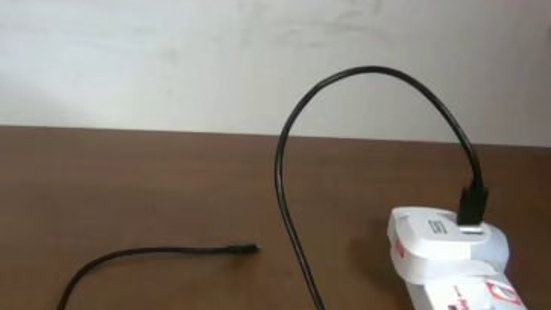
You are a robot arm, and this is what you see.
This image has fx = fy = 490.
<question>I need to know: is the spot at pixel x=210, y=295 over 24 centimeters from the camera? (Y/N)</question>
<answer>Y</answer>
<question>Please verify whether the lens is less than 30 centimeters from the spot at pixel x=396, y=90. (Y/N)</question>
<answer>N</answer>
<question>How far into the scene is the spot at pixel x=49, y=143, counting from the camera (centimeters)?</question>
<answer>57.3 centimeters</answer>
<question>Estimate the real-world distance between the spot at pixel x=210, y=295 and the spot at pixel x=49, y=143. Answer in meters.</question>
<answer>0.334 meters</answer>
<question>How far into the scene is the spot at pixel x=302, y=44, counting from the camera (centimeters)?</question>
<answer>59.8 centimeters</answer>
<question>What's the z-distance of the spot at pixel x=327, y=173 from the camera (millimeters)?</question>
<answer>565 millimeters</answer>
